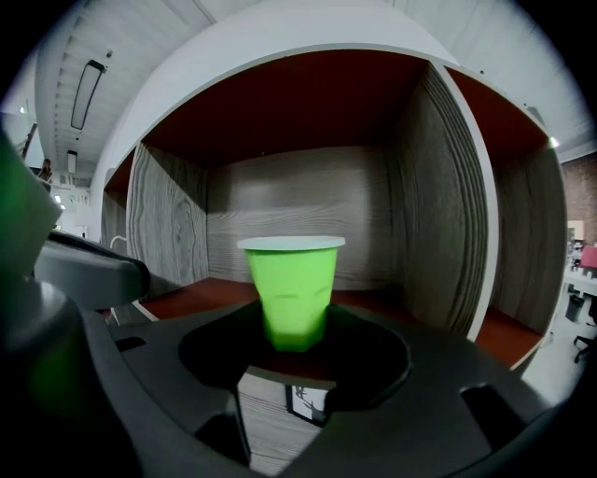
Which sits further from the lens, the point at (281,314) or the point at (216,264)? That's the point at (216,264).
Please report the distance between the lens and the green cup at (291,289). Depth: 0.070m.
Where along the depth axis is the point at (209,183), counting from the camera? 0.226m.
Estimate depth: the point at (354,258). It's about 0.178m away.
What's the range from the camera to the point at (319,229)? About 0.187m.
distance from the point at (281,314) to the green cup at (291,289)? They're about 0.019m apart.
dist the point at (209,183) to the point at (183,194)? They're about 0.060m apart.
